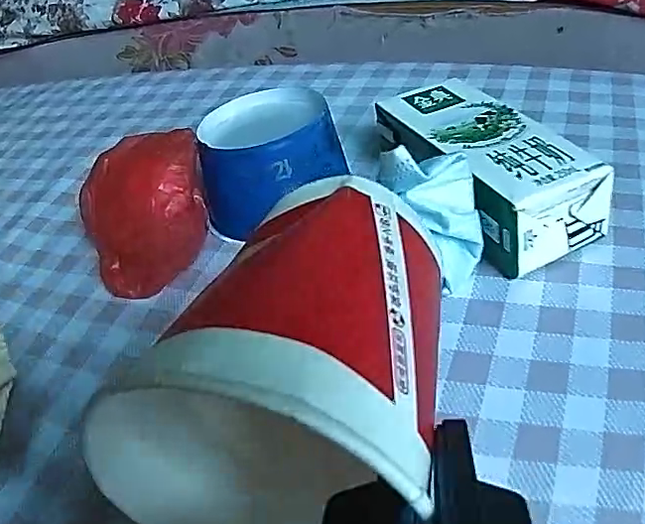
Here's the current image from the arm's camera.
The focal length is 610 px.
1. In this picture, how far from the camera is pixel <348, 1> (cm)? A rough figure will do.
50
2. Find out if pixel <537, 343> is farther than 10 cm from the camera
yes
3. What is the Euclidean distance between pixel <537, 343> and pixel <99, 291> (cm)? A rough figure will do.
21
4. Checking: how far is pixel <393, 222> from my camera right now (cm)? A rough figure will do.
14
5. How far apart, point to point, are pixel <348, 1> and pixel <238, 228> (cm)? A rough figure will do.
30
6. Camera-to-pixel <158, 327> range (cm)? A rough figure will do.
27
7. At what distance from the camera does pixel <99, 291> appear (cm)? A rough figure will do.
30
